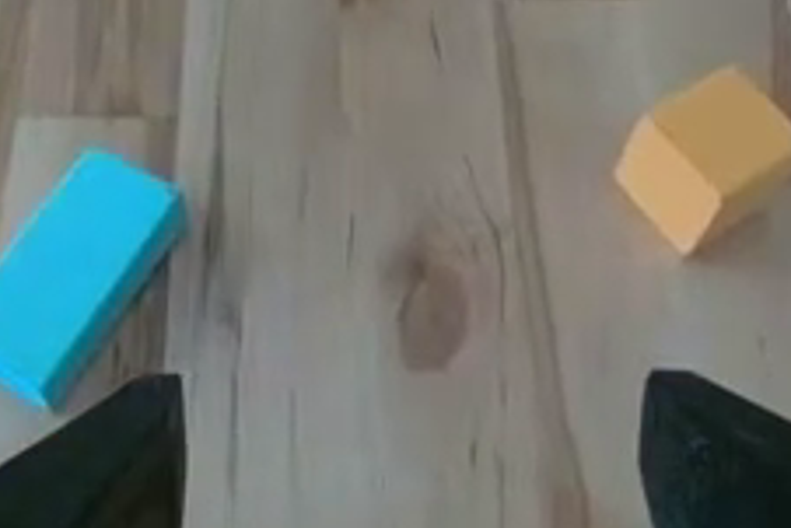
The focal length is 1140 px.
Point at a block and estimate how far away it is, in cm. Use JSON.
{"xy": [50, 298], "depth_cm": 26.4}
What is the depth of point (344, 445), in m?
0.264
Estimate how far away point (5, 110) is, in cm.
30.6
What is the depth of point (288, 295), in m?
0.282
